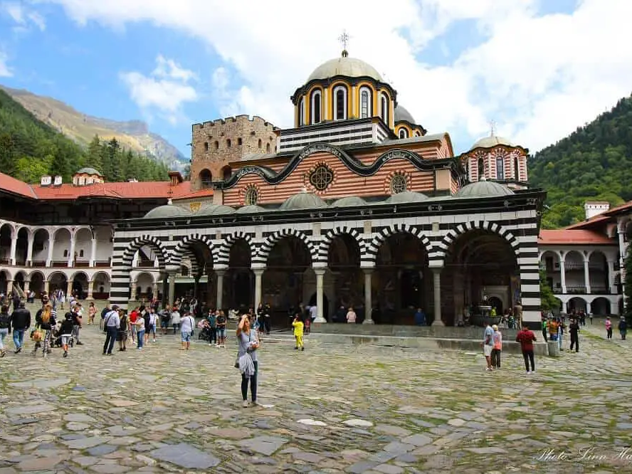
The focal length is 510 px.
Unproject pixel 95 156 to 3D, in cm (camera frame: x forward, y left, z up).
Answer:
(7184, 3067, 1113)

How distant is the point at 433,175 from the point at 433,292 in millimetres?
5553

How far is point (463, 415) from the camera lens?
7.38 meters

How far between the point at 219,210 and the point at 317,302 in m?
7.40

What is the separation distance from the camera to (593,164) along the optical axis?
7813 centimetres

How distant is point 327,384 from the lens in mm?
9795

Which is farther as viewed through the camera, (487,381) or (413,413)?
(487,381)

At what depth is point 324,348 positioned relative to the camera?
1714 cm

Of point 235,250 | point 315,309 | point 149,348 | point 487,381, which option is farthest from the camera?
point 235,250

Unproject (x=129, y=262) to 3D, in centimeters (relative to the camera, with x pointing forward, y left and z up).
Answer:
(2494, 901, -122)

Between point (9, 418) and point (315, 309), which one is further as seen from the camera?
point (315, 309)

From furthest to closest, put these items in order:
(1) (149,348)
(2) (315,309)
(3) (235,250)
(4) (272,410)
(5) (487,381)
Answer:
(3) (235,250) → (2) (315,309) → (1) (149,348) → (5) (487,381) → (4) (272,410)

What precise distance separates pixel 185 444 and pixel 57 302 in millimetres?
27058

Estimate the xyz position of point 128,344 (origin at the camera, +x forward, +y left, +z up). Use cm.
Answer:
(1675, 608, -350)

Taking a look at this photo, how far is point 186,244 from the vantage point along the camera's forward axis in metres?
24.2

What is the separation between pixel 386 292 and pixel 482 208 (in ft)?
22.3

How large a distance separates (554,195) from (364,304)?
203 ft

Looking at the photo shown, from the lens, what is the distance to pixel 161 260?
2688cm

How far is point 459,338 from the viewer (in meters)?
17.5

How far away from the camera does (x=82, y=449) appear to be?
205 inches

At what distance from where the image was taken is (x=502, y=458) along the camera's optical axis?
5236 mm

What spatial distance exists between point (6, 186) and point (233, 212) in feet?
97.1

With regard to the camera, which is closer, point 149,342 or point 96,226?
point 149,342
